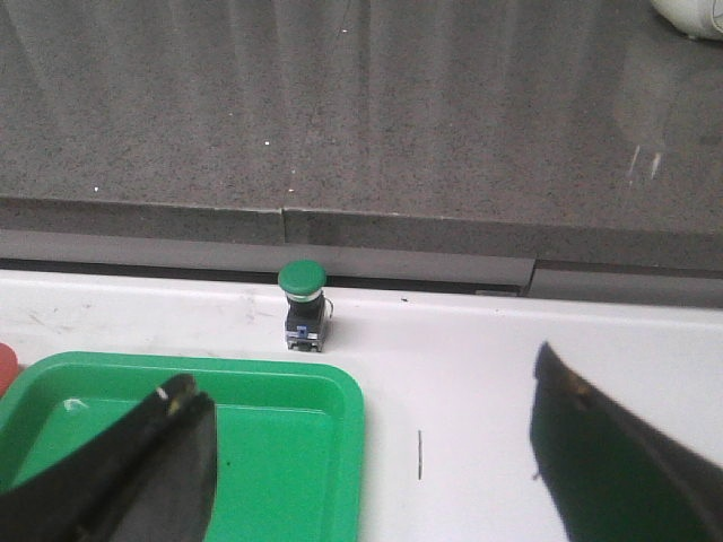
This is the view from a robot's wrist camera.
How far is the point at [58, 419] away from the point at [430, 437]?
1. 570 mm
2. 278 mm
2
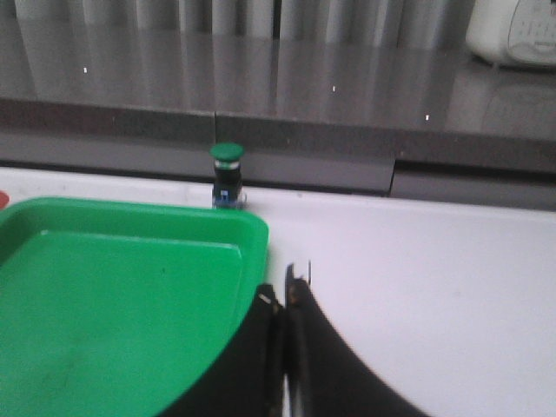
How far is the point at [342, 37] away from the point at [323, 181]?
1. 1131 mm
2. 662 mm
2
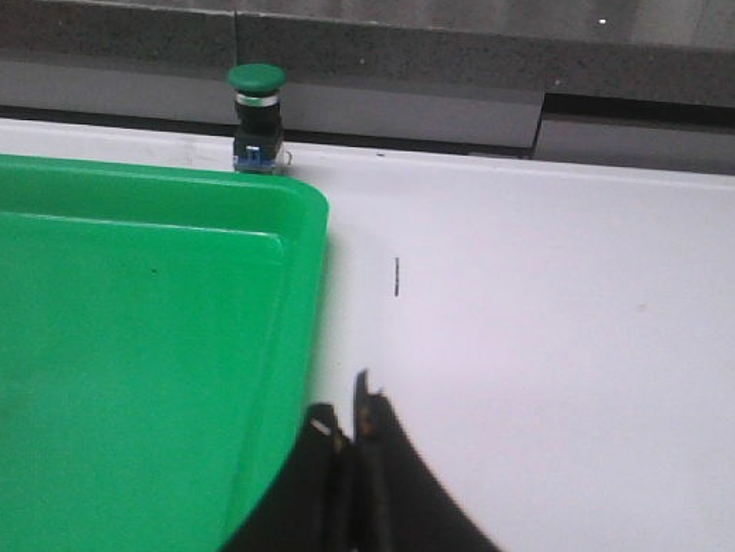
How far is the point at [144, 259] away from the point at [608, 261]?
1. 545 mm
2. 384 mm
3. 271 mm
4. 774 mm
3
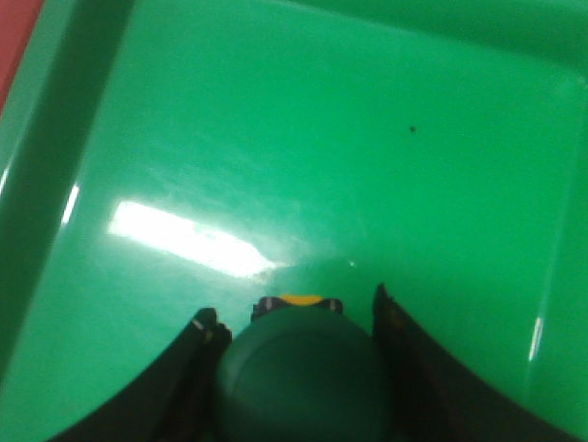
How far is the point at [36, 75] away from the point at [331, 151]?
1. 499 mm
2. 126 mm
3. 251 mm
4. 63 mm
2
